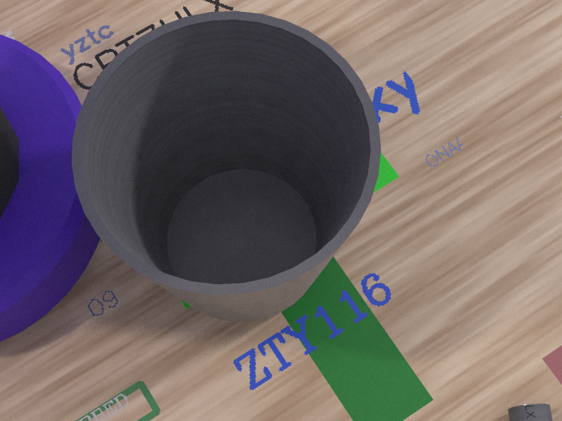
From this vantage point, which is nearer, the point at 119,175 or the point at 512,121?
the point at 119,175

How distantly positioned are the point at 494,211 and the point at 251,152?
96 millimetres

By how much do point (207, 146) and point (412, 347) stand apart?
0.343ft

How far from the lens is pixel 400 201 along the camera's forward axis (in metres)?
0.356

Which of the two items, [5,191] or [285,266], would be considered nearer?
[5,191]

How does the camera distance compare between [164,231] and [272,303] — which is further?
[164,231]

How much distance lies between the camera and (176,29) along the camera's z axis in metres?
0.279

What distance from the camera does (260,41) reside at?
28.8 centimetres

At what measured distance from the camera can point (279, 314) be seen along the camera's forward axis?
342mm

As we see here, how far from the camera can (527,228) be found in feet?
1.155

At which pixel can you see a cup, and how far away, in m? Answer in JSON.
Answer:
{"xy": [227, 160], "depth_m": 0.350}

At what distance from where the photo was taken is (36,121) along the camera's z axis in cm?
33.1

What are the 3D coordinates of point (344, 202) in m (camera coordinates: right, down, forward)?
(0.020, -0.003, 0.296)

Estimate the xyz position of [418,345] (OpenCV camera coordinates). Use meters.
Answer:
(0.050, 0.049, 0.337)

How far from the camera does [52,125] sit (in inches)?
13.00

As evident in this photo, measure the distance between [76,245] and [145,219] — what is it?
0.087 ft

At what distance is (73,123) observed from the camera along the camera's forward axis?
33.1 centimetres

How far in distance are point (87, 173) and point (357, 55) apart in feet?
0.493
